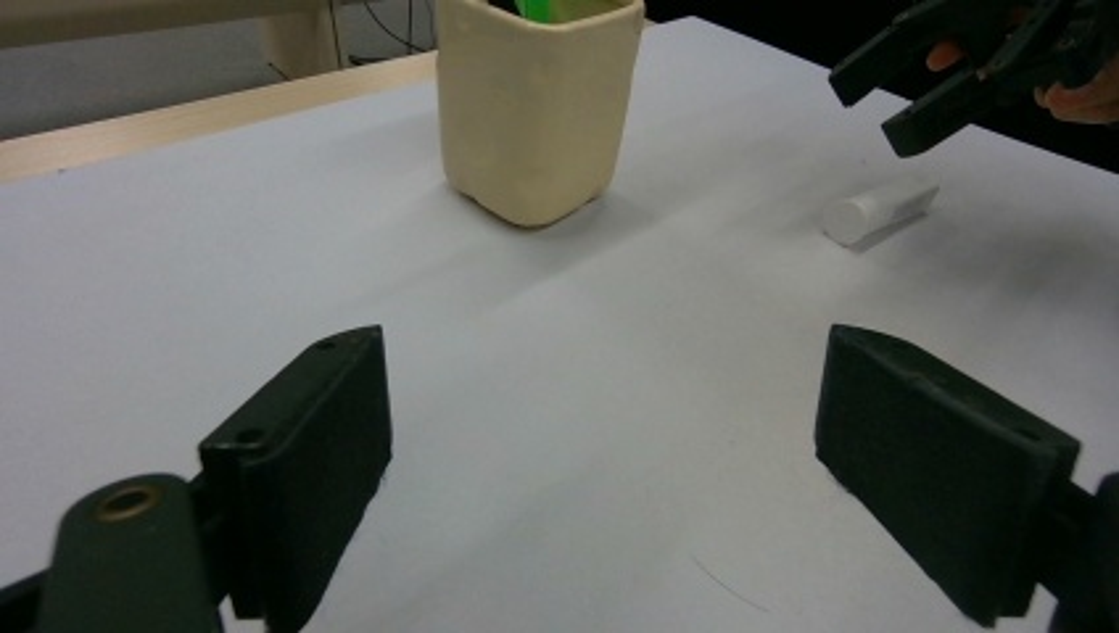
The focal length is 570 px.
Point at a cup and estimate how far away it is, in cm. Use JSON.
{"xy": [534, 112], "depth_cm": 26.5}
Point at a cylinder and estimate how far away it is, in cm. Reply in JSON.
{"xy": [880, 212], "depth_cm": 33.7}
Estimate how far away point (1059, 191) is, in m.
0.43
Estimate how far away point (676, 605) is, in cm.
18.4
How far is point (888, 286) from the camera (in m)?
0.32
